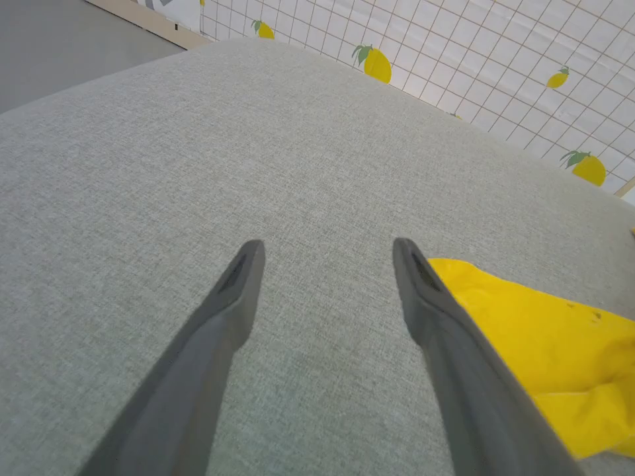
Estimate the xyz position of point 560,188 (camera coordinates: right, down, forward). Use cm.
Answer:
(23.0, -4.7, 29.9)

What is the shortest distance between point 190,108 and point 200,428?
0.236 metres

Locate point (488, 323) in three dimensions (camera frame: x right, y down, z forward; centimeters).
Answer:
(8.9, 4.4, 16.8)

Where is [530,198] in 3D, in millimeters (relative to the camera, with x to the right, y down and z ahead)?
(175, -33, 262)

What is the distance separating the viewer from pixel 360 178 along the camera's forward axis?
0.733 ft

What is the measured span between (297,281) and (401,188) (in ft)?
0.360

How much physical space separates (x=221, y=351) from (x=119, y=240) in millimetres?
113

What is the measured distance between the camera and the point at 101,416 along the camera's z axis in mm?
115

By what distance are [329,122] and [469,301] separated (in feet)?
0.572

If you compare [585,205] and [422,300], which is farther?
[585,205]

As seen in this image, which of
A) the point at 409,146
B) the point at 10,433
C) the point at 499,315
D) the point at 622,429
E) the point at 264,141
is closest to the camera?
the point at 10,433

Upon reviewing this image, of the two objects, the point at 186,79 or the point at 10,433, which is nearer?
the point at 10,433

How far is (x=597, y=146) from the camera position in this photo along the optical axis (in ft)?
2.400

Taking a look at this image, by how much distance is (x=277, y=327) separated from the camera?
146 mm

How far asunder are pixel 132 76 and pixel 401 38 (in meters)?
0.705

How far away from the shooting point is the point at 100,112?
22.0cm

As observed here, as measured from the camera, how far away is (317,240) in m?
0.180

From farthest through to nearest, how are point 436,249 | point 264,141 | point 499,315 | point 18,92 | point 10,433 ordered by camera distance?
1. point 18,92
2. point 264,141
3. point 436,249
4. point 499,315
5. point 10,433

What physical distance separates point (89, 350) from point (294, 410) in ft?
0.277

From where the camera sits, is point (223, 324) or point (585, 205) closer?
point (223, 324)

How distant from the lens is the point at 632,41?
59.4cm

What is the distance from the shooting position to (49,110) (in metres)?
0.214

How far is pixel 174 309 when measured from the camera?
5.59 inches
